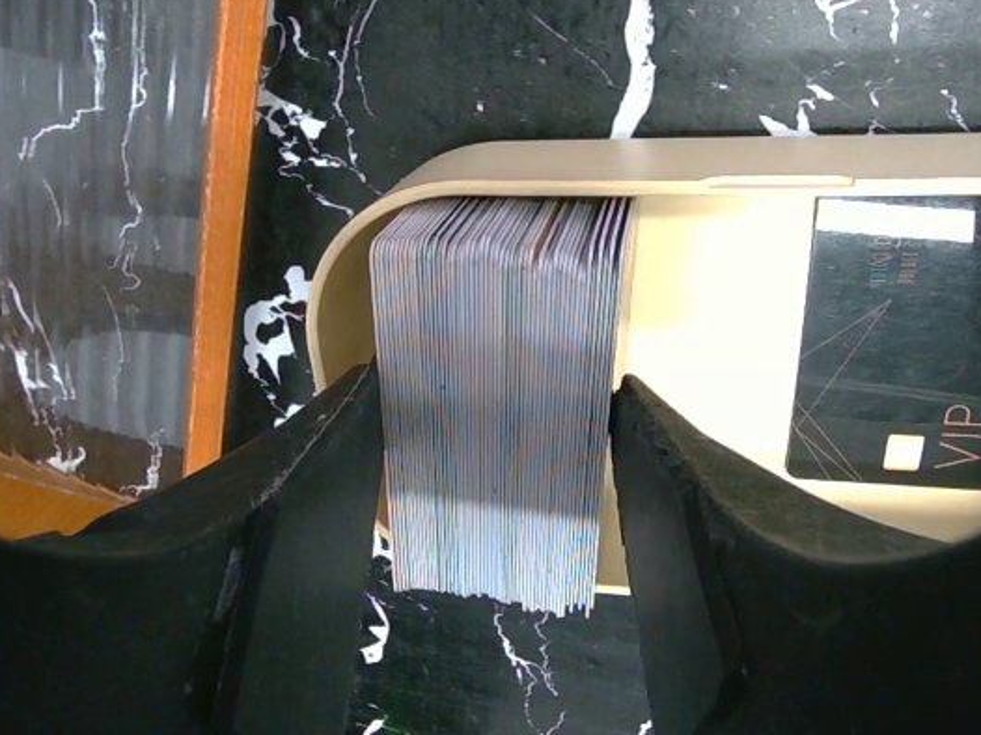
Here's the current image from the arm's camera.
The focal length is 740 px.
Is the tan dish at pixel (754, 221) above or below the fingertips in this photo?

above

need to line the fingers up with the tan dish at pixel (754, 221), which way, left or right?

right

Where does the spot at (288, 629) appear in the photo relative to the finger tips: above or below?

below

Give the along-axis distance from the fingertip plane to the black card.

2.6 cm

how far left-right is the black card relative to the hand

right: 9.9 cm

